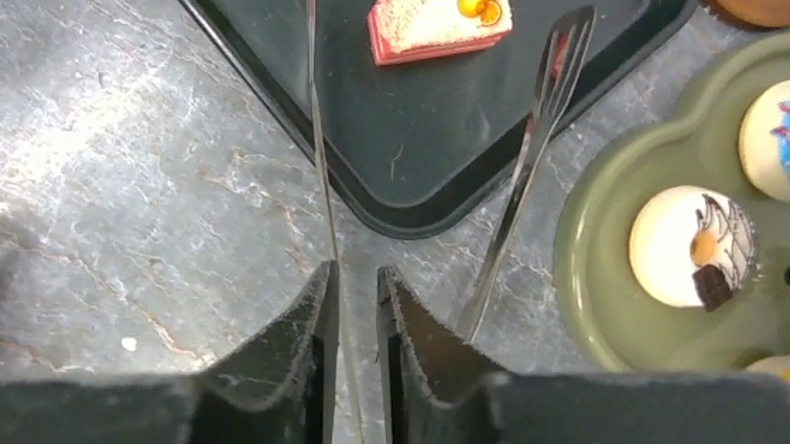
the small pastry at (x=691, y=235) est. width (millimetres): 66
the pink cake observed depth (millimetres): 265
